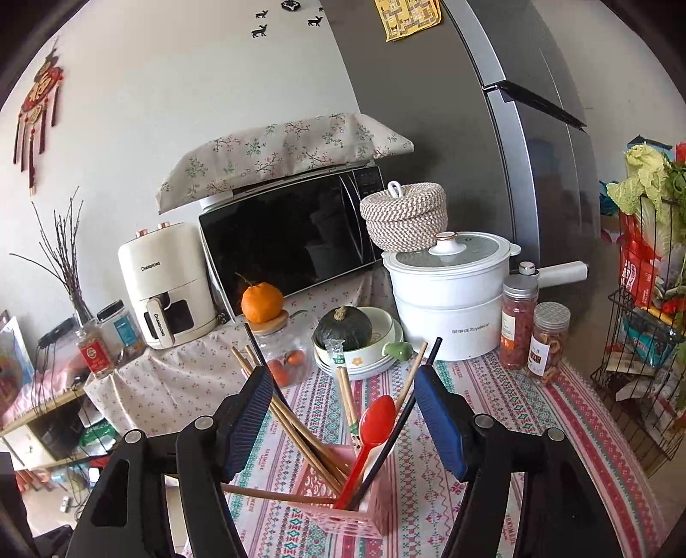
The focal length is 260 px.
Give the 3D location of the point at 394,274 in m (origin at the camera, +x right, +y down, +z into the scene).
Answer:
(0.081, -0.044, 0.426)

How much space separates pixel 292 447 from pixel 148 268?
50.2 centimetres

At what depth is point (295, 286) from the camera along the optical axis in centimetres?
60.9

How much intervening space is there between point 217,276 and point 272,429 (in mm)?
333

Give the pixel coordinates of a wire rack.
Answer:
(643, 378)

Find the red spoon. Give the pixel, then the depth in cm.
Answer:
[369, 438], 18.4 cm

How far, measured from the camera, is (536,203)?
42.8 cm

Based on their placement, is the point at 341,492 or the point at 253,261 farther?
the point at 253,261

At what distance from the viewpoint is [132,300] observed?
51.5 cm

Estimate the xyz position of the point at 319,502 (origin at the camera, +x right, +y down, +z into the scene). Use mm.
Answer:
(-24, 185, 192)

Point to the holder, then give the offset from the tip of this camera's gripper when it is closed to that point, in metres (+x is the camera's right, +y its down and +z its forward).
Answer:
[343, 515], offset (-0.002, 0.135, 0.032)

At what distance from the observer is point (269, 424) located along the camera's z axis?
1.320 ft

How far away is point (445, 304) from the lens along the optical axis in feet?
1.23

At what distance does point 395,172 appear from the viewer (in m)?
0.82

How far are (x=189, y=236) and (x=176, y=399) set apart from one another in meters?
0.43

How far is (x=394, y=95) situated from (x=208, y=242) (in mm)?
695

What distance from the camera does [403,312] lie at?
453mm

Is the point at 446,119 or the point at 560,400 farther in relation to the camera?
the point at 446,119

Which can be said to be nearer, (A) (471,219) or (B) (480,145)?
(B) (480,145)

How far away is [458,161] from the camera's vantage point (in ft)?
1.87
